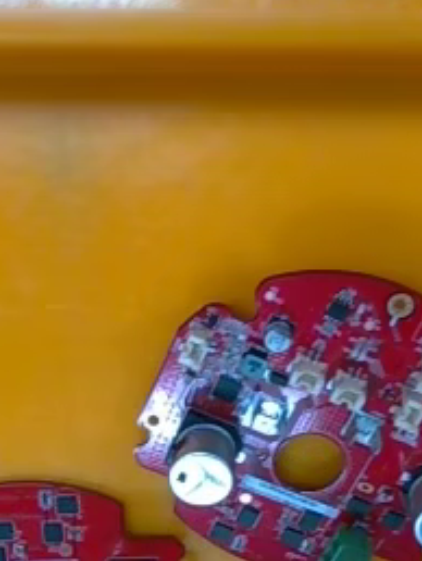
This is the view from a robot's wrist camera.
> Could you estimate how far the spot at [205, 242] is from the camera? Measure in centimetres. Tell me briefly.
The spot at [205, 242] has a depth from the camera of 21.6 centimetres.
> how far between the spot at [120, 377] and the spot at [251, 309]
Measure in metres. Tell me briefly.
Straight-line distance, the spot at [120, 377] to the spot at [251, 309]: 0.039 metres.
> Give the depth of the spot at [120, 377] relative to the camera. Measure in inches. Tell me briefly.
The camera sees the spot at [120, 377] at a depth of 8.9 inches.
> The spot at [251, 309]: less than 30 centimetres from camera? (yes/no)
yes
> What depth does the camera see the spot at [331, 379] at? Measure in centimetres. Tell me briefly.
The spot at [331, 379] is at a depth of 21.1 centimetres.
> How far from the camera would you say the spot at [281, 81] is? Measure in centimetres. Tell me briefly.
Relative to the camera, the spot at [281, 81] sits at a depth of 20.7 centimetres.
